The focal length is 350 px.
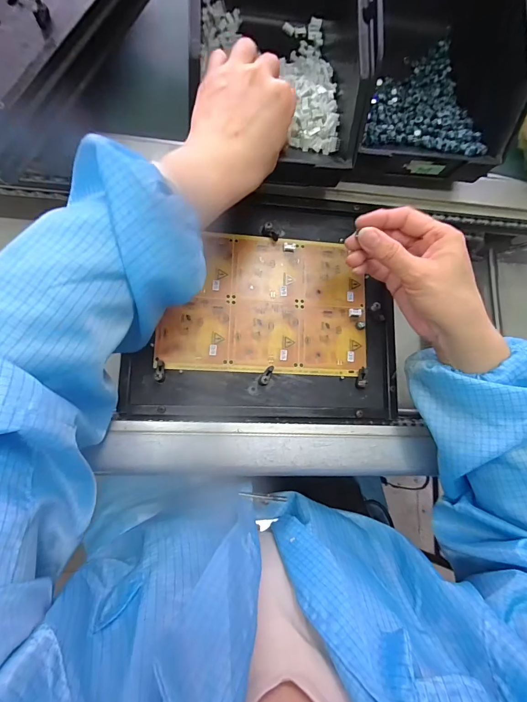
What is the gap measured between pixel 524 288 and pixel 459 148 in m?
0.297

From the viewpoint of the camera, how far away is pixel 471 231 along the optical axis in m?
0.451

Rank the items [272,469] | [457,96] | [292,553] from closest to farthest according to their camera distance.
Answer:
[292,553] < [272,469] < [457,96]

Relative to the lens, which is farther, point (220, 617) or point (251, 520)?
point (251, 520)

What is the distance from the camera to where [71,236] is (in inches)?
8.36

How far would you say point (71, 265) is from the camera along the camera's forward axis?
0.683 feet

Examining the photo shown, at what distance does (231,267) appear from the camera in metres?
0.357

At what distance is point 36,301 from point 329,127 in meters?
0.307

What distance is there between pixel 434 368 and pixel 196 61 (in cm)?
31.0

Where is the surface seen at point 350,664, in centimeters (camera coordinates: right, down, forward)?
(5.0, 17.9, 19.8)

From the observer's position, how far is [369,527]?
0.352 m

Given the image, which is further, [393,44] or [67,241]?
[393,44]

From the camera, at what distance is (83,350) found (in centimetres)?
22.0

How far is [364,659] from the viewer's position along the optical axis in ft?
0.661

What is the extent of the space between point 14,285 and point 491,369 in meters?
0.341

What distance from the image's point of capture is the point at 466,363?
0.949 ft

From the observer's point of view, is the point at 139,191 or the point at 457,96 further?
the point at 457,96

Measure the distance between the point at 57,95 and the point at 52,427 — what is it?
284 millimetres

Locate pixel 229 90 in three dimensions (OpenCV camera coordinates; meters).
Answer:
(-0.024, -0.187, 0.249)

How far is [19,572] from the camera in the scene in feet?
0.575

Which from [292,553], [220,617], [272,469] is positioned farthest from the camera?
[272,469]

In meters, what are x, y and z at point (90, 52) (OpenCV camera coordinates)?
(-0.151, -0.260, 0.301)

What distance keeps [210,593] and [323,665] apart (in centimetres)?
8.3
